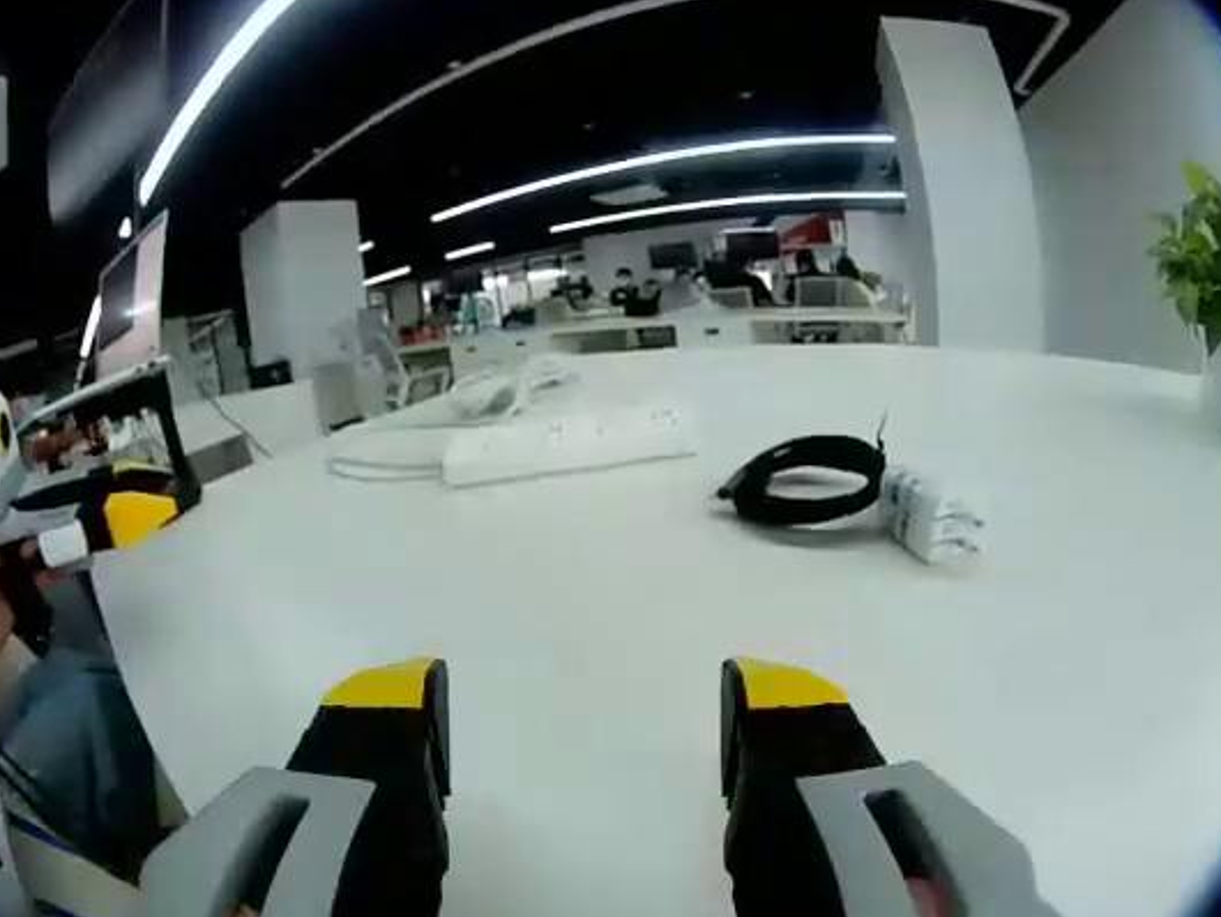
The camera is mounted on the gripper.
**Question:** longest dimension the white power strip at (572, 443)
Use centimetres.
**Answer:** 20.2

